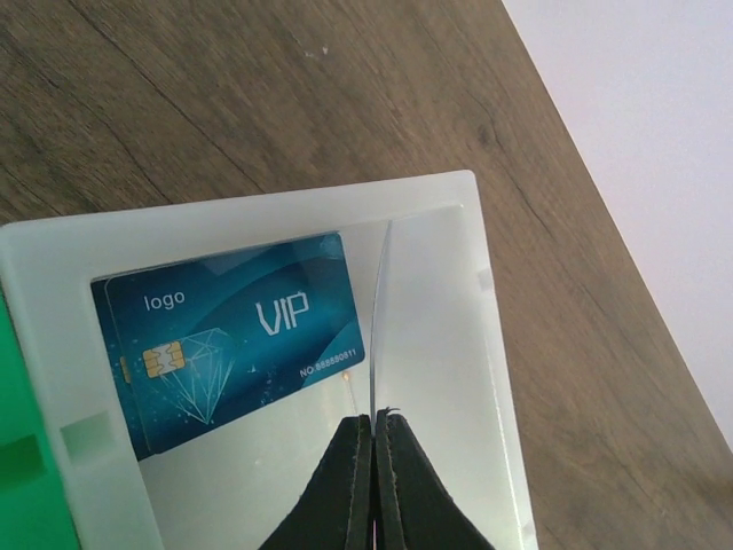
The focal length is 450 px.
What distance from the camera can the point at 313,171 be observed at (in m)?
0.196

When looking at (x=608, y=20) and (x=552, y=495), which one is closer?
(x=608, y=20)

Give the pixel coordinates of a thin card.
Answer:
[381, 311]

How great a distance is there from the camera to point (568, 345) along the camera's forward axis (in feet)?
1.115

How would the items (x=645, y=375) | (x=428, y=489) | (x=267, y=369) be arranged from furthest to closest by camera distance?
(x=645, y=375) > (x=267, y=369) > (x=428, y=489)

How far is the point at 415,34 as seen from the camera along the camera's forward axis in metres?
0.243

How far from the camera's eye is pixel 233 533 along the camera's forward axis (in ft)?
0.537

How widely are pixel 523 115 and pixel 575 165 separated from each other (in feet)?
0.257

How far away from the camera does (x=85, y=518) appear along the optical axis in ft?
0.230

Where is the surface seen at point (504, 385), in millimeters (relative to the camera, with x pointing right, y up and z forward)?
(44, -35, 148)

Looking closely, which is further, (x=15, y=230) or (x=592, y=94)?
(x=592, y=94)

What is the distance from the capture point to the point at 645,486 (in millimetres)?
425

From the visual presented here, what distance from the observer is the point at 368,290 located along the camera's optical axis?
0.592 feet

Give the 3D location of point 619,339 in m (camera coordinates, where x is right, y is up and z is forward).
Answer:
(0.222, -0.054, 0.400)

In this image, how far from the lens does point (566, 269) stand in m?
0.342

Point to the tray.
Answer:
(252,206)

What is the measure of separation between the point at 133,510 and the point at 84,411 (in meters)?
0.019

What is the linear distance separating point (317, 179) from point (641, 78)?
0.248 meters

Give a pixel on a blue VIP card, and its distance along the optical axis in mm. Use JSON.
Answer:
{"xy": [229, 338], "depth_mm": 146}

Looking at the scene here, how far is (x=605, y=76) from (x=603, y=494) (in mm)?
325
